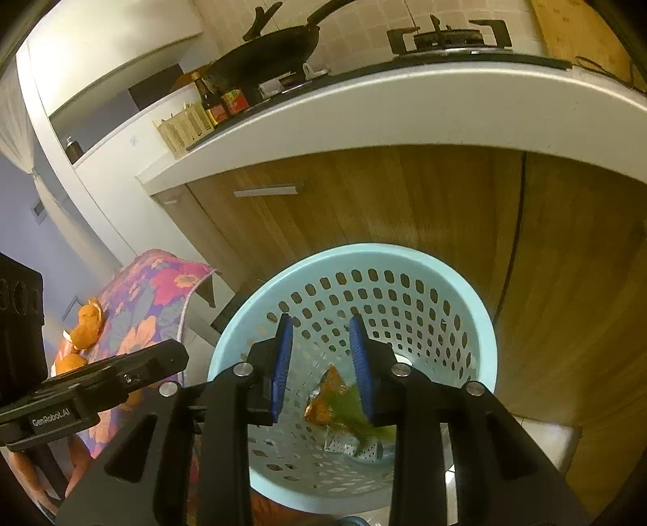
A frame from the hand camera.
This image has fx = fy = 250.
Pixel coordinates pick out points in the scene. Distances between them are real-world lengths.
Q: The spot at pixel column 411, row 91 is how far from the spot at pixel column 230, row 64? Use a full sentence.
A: The spot at pixel column 411, row 91 lies at a distance from the spot at pixel column 230, row 64 of about 49.2 centimetres.
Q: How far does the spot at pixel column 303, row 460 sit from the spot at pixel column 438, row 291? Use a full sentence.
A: The actual distance between the spot at pixel column 438, row 291 and the spot at pixel column 303, row 460 is close to 24.0 centimetres.
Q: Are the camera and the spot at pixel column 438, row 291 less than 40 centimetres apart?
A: yes
